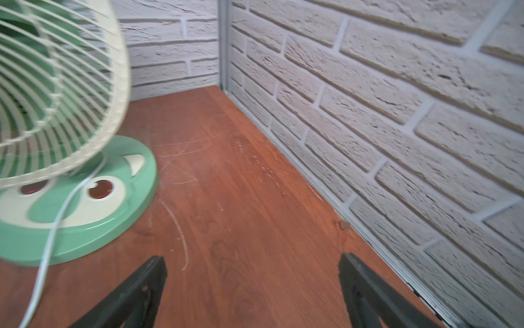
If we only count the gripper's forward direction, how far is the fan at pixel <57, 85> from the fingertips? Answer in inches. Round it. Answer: roughly 6 in
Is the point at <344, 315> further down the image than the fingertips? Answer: yes
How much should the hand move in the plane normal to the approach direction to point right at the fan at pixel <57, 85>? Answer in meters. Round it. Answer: left 0.22 m and up 0.07 m
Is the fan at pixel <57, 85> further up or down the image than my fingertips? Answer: up
